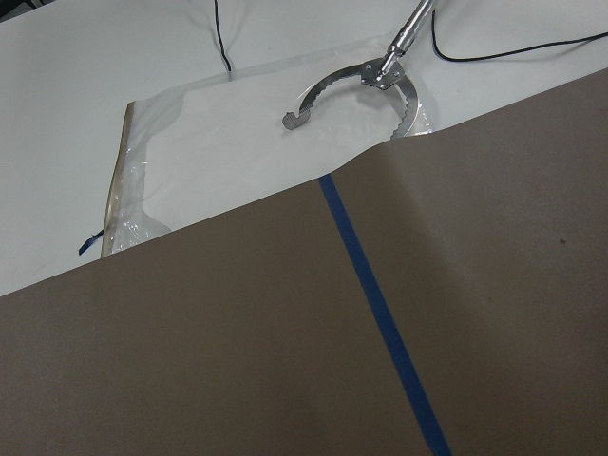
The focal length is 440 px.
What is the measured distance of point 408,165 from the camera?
1.072 feet

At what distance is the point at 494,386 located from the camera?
0.797ft

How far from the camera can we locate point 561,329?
250 mm

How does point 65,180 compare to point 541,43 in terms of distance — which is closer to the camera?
point 541,43

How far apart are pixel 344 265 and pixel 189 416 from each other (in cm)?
13.6

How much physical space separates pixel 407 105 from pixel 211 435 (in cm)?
37.2

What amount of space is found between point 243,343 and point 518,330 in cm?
16.7

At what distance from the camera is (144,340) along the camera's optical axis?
0.304 metres

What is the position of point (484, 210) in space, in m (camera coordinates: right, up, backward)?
(0.121, 0.014, -0.298)

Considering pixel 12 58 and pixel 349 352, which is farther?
pixel 12 58

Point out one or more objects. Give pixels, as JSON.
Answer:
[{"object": "clear plastic bag", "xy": [189, 142]}]

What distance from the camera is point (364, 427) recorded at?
0.247 meters

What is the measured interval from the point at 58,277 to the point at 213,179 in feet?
0.655

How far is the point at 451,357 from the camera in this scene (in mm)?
255

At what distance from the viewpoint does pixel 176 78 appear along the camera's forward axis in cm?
61.4

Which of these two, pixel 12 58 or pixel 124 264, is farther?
pixel 12 58

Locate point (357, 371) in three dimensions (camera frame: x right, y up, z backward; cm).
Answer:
(3.2, -8.4, -26.3)

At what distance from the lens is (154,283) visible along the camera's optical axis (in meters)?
0.325
